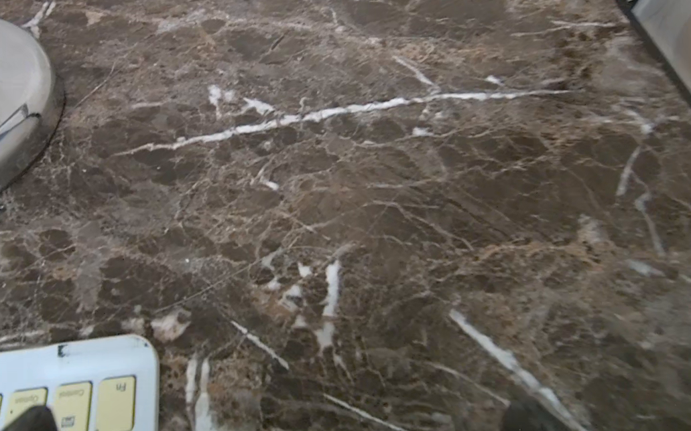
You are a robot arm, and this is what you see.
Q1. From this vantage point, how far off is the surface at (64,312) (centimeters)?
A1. approx. 18.2 cm

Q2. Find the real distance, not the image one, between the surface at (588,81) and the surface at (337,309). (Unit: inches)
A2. approx. 9.0 in

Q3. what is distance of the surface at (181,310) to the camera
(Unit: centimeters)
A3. approx. 19.2 cm

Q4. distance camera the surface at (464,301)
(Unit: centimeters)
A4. approx. 21.7 cm

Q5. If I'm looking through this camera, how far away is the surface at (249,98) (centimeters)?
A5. approx. 26.5 cm

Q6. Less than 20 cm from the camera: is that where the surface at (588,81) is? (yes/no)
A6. no

